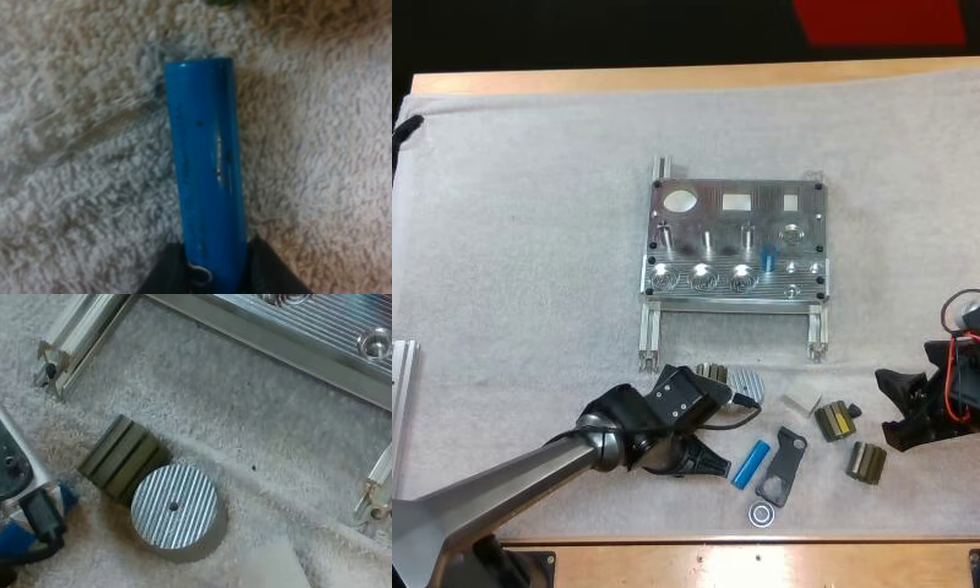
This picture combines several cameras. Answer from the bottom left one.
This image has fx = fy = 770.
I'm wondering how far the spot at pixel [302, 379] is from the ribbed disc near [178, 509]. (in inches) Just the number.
4.4
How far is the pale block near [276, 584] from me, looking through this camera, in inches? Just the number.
15.1
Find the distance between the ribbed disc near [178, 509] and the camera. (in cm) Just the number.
41.8
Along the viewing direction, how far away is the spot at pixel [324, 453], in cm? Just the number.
44.0
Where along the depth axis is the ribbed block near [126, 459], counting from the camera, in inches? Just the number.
17.0
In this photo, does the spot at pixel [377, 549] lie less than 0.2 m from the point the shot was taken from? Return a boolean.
false
